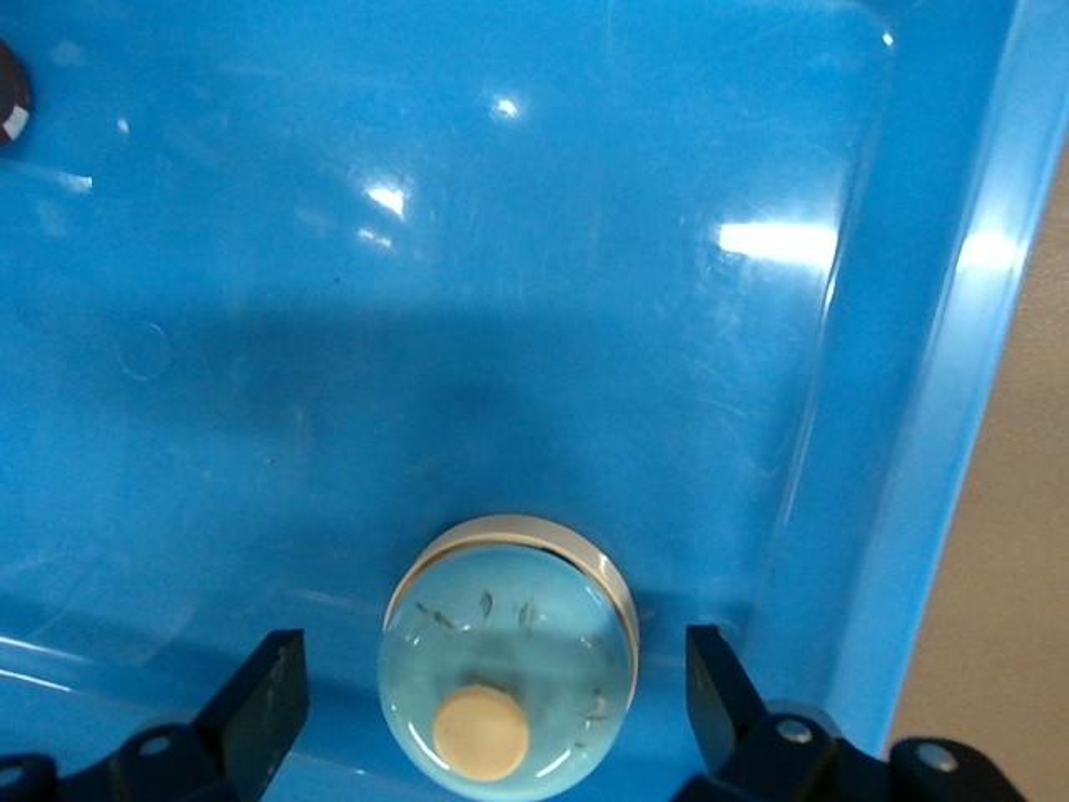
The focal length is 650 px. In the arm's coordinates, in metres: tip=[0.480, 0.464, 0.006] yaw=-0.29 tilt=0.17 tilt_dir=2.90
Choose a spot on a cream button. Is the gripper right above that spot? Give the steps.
Cream button: pixel (480, 725)
Where the gripper would land: (495, 639)
Error right in the image ≈ 0.005 m, after correcting for the viewing angle (in raw pixels, the point is left of the landing spot)
Error up in the image ≈ 0.000 m
Image right, in the arm's axes = (cos(yaw), sin(yaw)) = (cos(-0.29), sin(-0.29)) = (0.958, -0.286)
Image up, in the arm's axes = (-sin(yaw), cos(yaw)) = (0.286, 0.958)
Move = error right × image right + error up × image up = 0.005 × (0.958, -0.286) + 0.000 × (0.286, 0.958) = (0.005, -0.001) m
New position = tip + move = (0.480, 0.464) + (0.005, -0.001) = (0.485, 0.463) m
Distance to move = √(0.005² + (-0.001)²) = 0.005 m
Lined up (within 0.02 m)? 0.005 < 0.02, so yes
